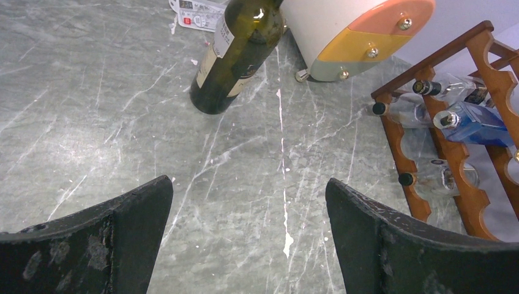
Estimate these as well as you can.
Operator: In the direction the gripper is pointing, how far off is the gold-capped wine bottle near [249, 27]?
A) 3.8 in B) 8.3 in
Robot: B
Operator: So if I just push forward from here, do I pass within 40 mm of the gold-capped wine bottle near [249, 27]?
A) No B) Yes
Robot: B
